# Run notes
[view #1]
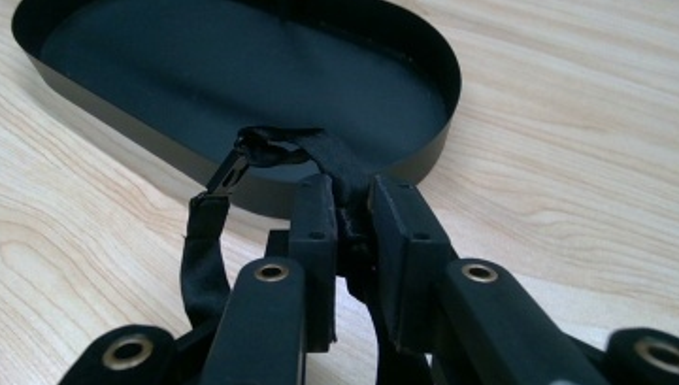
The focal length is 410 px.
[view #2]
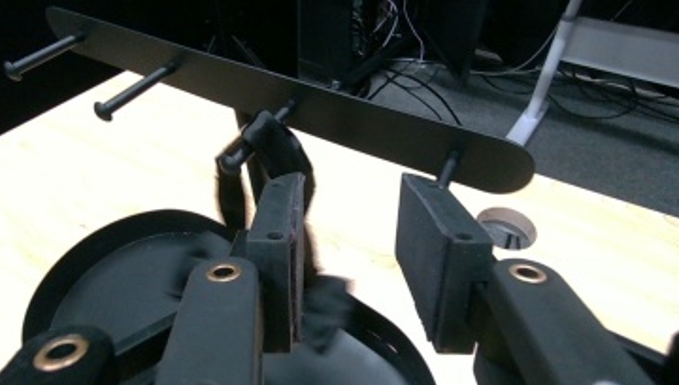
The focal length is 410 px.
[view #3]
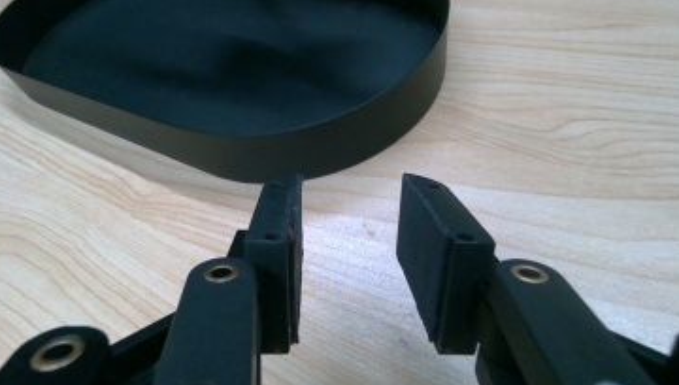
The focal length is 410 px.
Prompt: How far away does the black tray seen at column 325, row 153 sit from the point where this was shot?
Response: Roughly 16.3 centimetres.

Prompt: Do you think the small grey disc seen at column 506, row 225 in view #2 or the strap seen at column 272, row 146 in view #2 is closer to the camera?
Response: The closer one is the strap.

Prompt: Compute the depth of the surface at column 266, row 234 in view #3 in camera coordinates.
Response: 7.6 centimetres or so.

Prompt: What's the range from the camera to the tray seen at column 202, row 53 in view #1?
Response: Somewhere near 27.0 centimetres.

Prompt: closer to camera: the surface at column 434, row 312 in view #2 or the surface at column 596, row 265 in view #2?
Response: Closer: the surface at column 434, row 312 in view #2

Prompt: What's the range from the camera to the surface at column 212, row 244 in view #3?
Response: Somewhere near 16.1 centimetres.

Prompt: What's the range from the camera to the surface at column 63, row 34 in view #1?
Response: About 28.3 centimetres.

